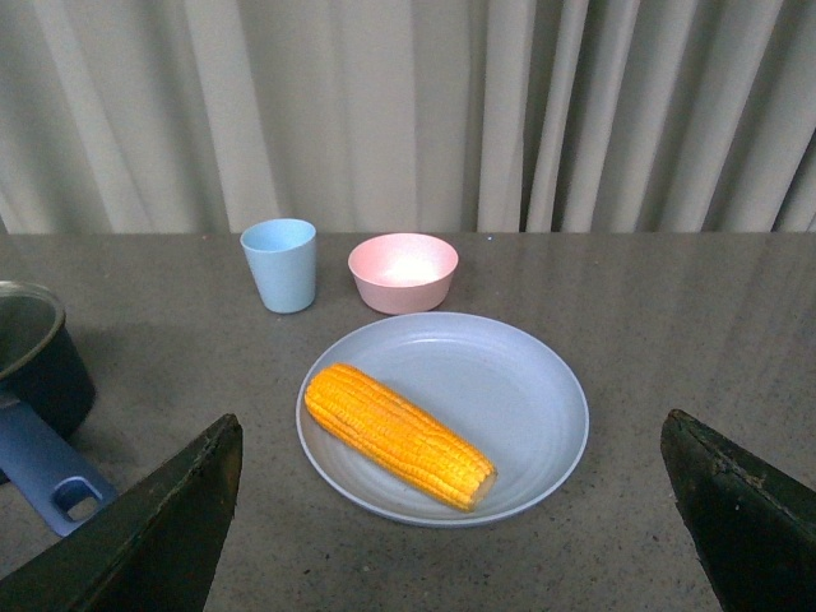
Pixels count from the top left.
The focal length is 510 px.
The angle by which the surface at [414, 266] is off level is 58°.
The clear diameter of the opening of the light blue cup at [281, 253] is 2.7 inches.
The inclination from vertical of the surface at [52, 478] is 79°.
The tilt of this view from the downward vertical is 57°.
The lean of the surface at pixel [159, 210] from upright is 8°.
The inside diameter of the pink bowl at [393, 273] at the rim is 4.3 inches.
